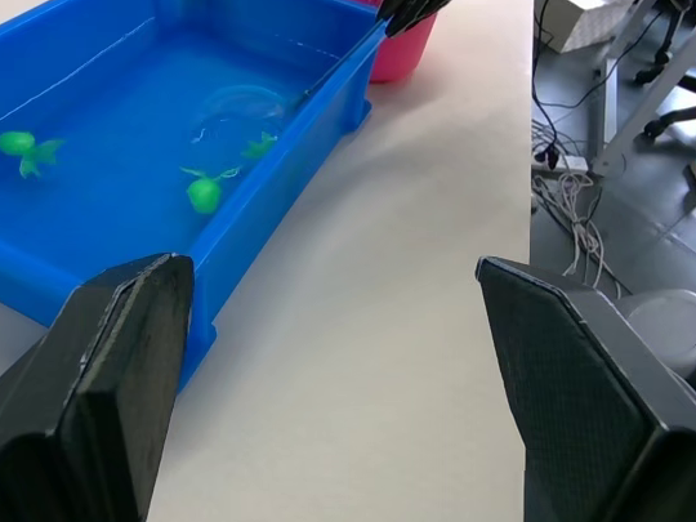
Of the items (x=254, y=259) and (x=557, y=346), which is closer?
(x=557, y=346)

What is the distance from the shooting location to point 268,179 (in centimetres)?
20.5

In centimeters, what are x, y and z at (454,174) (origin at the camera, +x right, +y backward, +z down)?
(7.2, -34.6, -5.9)

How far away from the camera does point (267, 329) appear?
23.7cm

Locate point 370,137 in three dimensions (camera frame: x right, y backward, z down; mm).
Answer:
(15, -356, -87)

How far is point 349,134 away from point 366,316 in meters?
0.152

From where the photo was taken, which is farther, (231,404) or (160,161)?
(160,161)

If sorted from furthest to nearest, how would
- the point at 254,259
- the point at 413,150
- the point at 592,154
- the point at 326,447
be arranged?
1. the point at 592,154
2. the point at 413,150
3. the point at 254,259
4. the point at 326,447

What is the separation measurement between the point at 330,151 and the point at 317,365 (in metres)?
0.154

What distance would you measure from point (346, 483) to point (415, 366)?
0.208ft

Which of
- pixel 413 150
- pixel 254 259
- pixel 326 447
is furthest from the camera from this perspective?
pixel 413 150

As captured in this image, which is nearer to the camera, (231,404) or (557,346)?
(557,346)

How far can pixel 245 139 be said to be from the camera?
0.311 metres

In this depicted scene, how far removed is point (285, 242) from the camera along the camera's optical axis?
0.274 meters

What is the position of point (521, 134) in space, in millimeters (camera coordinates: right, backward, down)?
(133, -393, -97)

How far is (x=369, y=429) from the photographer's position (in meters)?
0.217

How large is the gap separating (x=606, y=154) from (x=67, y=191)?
1363mm

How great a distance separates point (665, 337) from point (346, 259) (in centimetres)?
34.3

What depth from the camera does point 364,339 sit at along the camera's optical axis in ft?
0.802

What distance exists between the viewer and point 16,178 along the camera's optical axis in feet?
0.839

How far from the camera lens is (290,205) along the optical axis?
0.941ft

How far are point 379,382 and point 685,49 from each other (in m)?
1.216

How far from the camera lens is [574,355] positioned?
0.222ft
